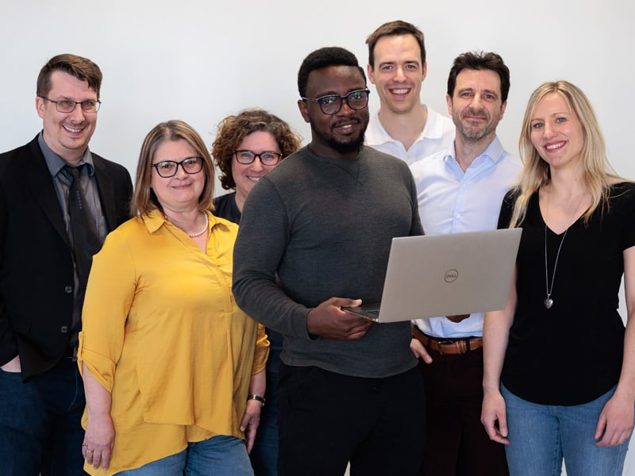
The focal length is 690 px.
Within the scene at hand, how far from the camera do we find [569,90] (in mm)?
2297

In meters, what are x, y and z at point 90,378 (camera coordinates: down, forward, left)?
(0.44, 2.15, 0.70)

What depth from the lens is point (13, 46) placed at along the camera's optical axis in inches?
132

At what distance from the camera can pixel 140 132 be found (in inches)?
136

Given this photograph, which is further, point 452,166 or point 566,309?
point 452,166

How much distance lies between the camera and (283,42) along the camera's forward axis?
3502 mm

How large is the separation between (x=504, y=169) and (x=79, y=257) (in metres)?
1.62

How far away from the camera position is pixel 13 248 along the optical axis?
2432mm

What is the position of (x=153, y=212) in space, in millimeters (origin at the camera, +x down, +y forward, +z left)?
(-85, 2289, 541)

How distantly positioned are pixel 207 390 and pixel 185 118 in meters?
1.70

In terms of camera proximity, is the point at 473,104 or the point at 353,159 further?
the point at 473,104

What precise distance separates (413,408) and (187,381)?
0.70 meters

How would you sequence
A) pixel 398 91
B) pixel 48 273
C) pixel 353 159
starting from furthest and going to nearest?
pixel 398 91 > pixel 48 273 > pixel 353 159

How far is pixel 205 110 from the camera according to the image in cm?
349

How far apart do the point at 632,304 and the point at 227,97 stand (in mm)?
2164

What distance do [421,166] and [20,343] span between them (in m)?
1.62

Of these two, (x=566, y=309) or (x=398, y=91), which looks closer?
(x=566, y=309)

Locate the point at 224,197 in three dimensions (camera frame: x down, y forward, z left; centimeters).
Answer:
(-16, 285, 38)

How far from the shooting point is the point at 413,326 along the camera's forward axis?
8.98 ft

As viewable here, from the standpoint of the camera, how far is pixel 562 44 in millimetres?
3580

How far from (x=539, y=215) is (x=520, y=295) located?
271mm

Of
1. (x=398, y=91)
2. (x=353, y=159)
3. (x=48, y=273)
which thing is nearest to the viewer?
(x=353, y=159)

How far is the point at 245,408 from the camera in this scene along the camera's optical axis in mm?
2424
